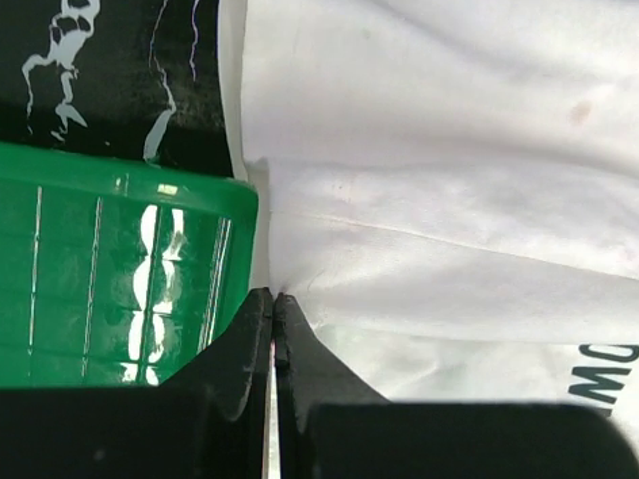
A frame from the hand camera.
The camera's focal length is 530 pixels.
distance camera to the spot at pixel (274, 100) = 21.0 centimeters.
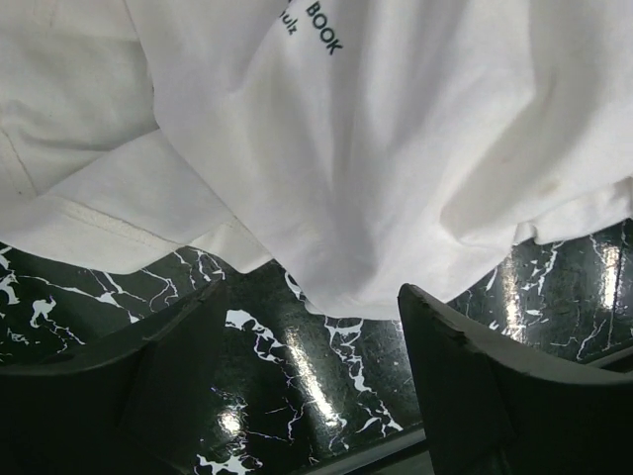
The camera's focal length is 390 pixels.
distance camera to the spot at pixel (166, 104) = 15.6 centimeters.
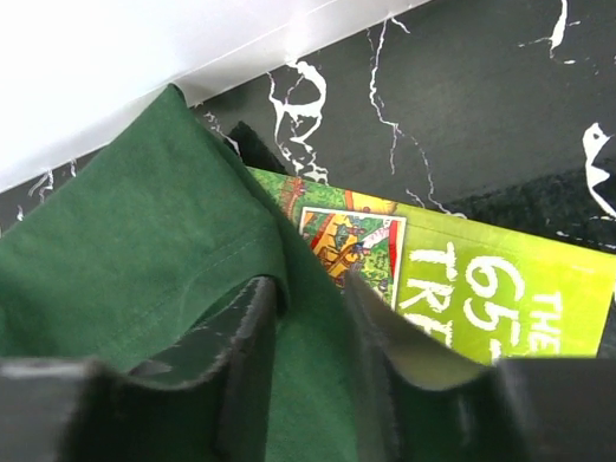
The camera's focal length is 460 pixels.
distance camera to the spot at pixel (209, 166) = 17.4 centimeters.
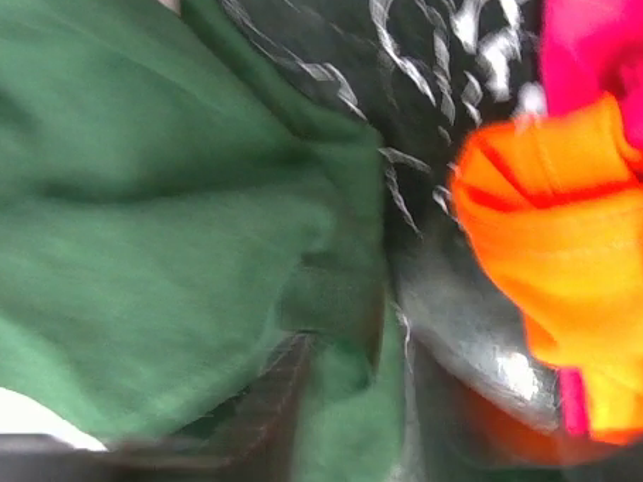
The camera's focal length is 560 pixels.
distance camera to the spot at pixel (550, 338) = 14.6 centimeters.
